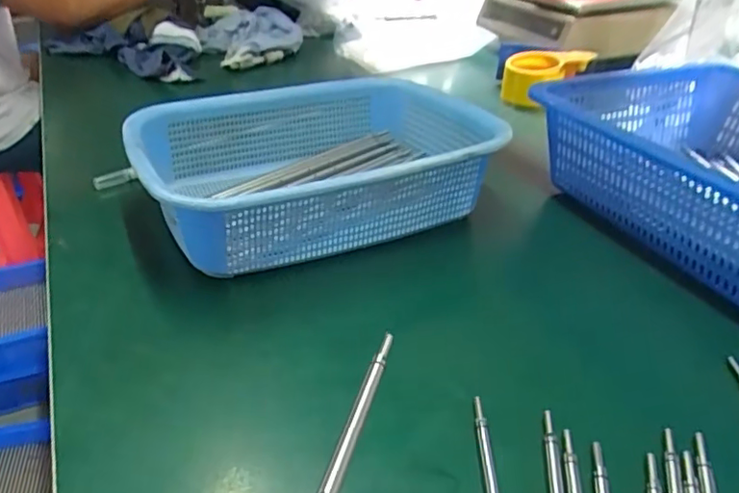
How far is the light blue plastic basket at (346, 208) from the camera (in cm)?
59.0
